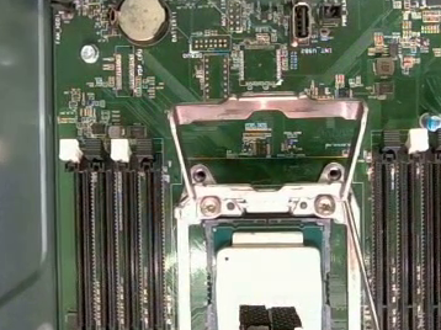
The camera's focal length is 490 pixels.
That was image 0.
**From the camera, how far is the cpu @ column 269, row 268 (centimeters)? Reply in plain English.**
The distance from the camera to the cpu @ column 269, row 268 is 20.0 cm.

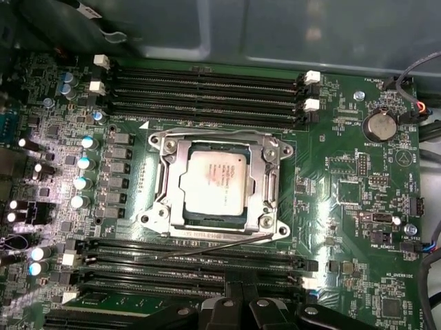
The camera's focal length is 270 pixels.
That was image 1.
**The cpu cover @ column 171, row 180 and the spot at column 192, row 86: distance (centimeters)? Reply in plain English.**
A straight line from the cpu cover @ column 171, row 180 to the spot at column 192, row 86 would be 7.0 cm long.

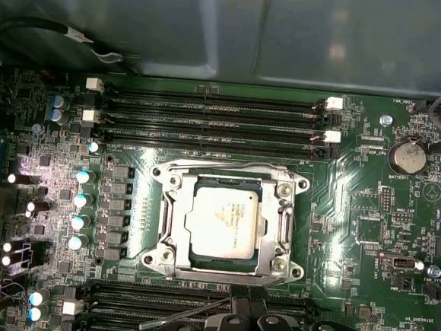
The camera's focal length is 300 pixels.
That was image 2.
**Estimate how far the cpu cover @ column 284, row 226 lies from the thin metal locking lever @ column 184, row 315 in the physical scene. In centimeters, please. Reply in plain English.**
The thin metal locking lever @ column 184, row 315 and the cpu cover @ column 284, row 226 are 8.1 cm apart.

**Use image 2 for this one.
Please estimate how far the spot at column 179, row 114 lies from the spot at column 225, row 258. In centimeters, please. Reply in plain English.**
A string stretched from the spot at column 179, row 114 to the spot at column 225, row 258 would measure 9.5 cm.

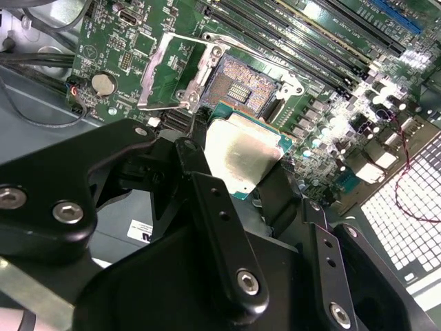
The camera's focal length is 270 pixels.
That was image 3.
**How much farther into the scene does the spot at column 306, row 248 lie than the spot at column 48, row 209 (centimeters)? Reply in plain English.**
Behind the spot at column 48, row 209, at a greater camera distance, sits the spot at column 306, row 248, by 3.4 cm.

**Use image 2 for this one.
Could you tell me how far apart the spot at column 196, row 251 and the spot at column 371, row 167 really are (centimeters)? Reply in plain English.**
The spot at column 371, row 167 lies at a distance from the spot at column 196, row 251 of about 12.4 cm.

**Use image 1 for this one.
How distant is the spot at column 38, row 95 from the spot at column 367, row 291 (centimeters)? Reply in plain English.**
The 3D distance between the spot at column 367, row 291 and the spot at column 38, row 95 comes to 27.1 cm.

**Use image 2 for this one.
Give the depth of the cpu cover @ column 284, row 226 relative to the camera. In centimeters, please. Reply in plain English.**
The camera's distance to the cpu cover @ column 284, row 226 comes out to 18.5 cm.

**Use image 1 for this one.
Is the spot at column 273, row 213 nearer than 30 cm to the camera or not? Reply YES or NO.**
YES

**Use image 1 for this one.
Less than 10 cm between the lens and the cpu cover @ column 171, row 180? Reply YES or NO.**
NO

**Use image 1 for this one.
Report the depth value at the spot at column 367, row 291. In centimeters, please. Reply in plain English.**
The depth of the spot at column 367, row 291 is 17.9 cm.

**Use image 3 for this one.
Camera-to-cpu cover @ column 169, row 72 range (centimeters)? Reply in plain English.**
The camera sees the cpu cover @ column 169, row 72 at a depth of 24.3 cm.

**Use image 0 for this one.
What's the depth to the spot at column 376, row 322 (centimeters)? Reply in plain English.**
The spot at column 376, row 322 has a depth from the camera of 20.5 cm.

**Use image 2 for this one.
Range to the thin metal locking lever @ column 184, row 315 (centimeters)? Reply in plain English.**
The distance from the camera to the thin metal locking lever @ column 184, row 315 is 17.8 cm.

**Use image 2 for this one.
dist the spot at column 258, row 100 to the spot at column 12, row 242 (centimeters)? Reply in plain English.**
The actual distance between the spot at column 258, row 100 and the spot at column 12, row 242 is close to 17.7 cm.

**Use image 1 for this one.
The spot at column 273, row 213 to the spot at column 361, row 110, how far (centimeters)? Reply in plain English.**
The 3D distance between the spot at column 273, row 213 and the spot at column 361, row 110 comes to 10.2 cm.

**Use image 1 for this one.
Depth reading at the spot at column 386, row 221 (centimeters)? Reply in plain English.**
From where the picture was taken, the spot at column 386, row 221 is about 18.4 cm away.

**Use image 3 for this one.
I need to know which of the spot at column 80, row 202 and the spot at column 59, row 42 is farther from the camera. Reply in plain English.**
Depth comparison of the spot at column 80, row 202 and the spot at column 59, row 42: the farther is the spot at column 59, row 42.

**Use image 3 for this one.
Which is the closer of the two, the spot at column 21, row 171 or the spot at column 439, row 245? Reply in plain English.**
Of the spot at column 21, row 171 and the spot at column 439, row 245, the shallower in depth is the spot at column 21, row 171.

